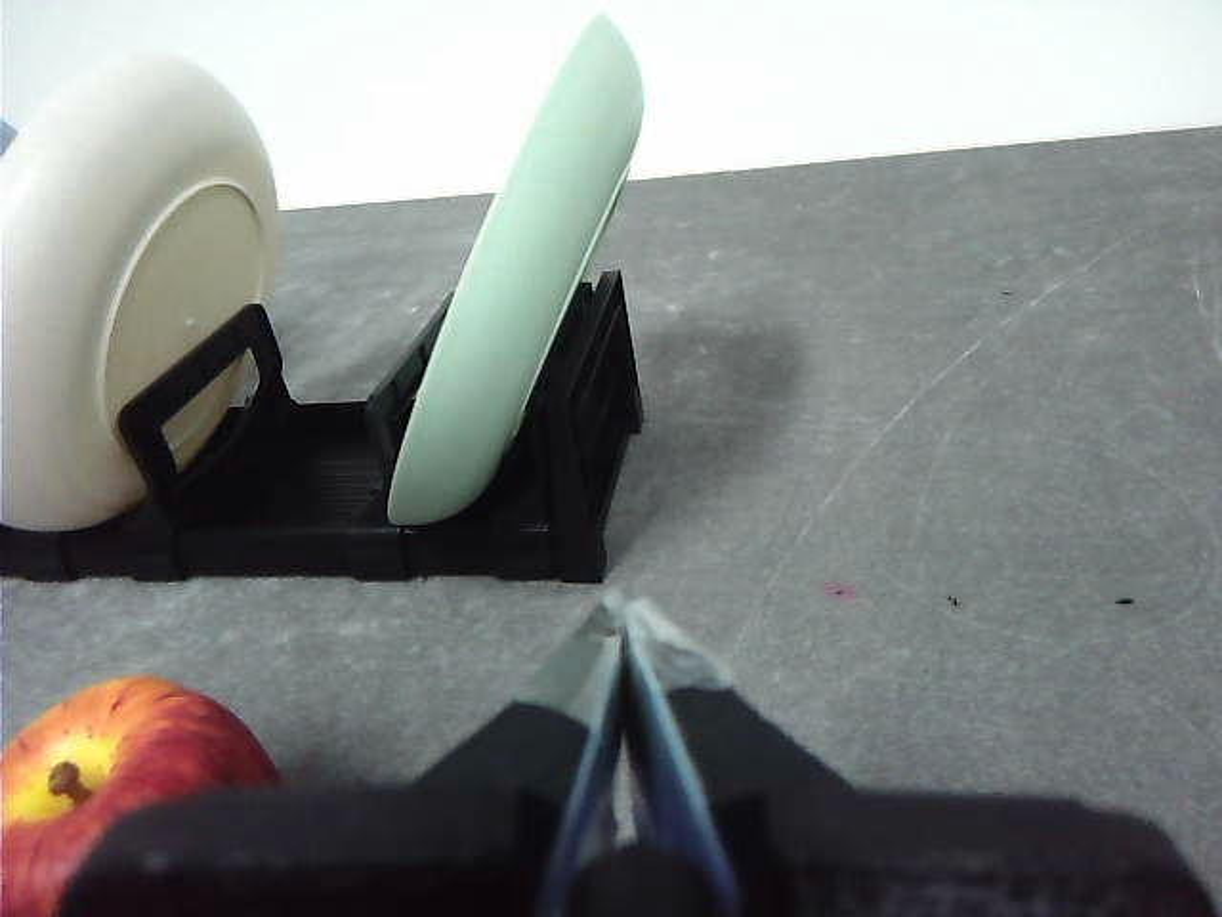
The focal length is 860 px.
Actual length of the plate seen at x=545, y=224, please. [inches] Format: JSON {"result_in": 6.7}
Could you estimate how far the apple is from the camera (inches)? Format: JSON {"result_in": 7.9}
